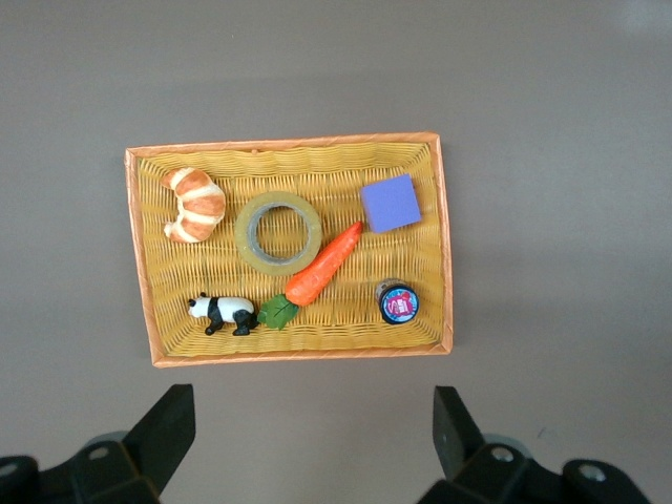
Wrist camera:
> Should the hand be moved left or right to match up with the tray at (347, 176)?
That's right.
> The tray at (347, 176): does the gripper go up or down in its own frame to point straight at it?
You'd move up.
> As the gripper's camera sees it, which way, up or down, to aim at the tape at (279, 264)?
Up, in the image.
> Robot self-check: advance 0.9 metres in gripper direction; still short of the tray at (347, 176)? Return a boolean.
False
